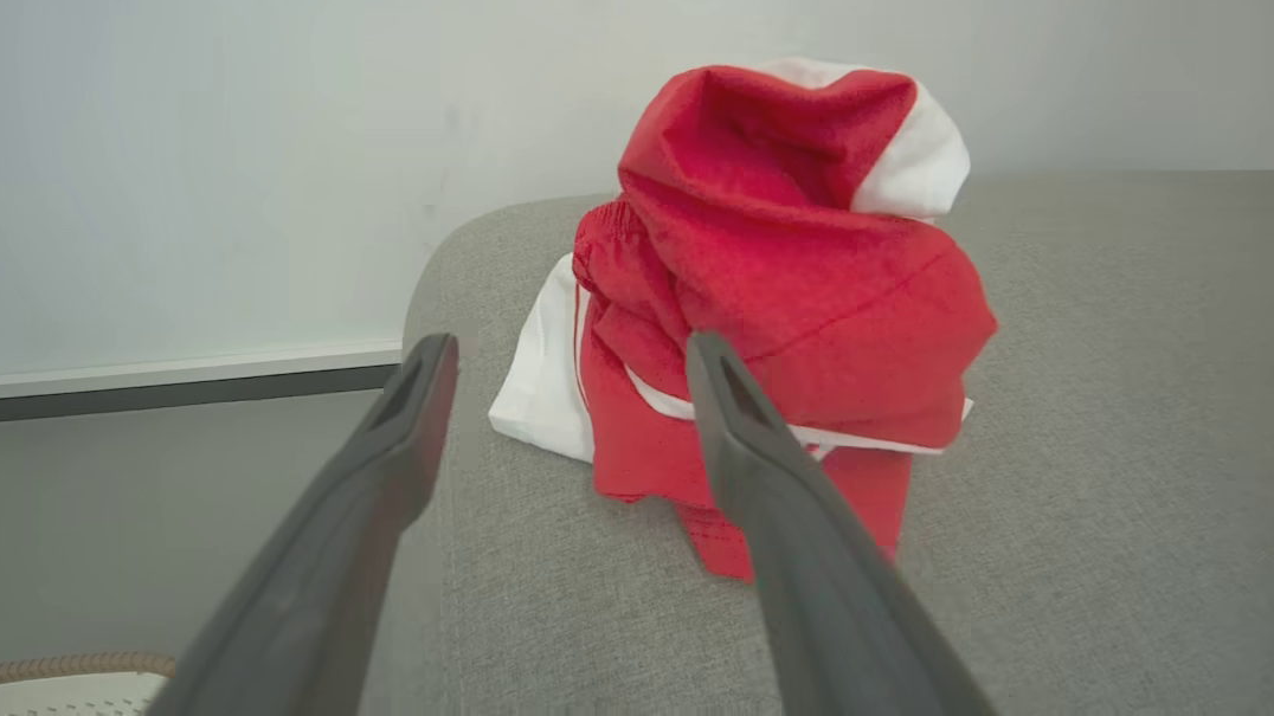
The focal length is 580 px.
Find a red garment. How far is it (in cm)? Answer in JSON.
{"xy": [731, 250], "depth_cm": 18.8}
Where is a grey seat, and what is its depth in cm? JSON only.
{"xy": [1126, 560], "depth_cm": 22.4}
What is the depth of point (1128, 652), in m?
0.198
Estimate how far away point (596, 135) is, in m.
0.561
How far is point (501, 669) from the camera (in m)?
0.214
